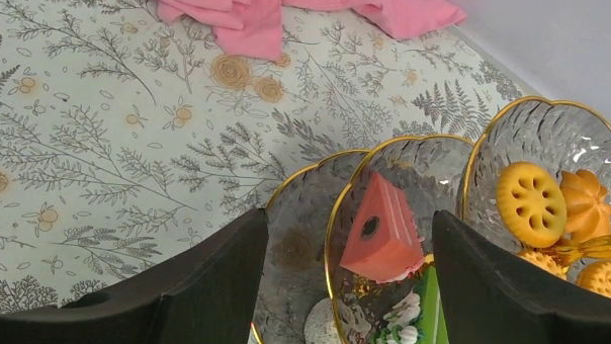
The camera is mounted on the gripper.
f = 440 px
**Question:** Tell me the sideways offset of the orange biscuit at <532, 206> relative to the end effector. I need it in centimeters.
**Answer:** right by 9.2

**Question:** The small orange pastry at <589, 209>, relative to the gripper: left side or right side?
**Answer:** right

**Question:** How much reach is still needed along the approach axis to get level with the small orange pastry at <589, 209> (centimeters)? Digits only.
**Answer:** 5.1

**Question:** How far in the gripper's pointing direction does the orange biscuit at <532, 206> lie beyond the fingertips (centimeters)? Digits only.
**Answer:** 4.4

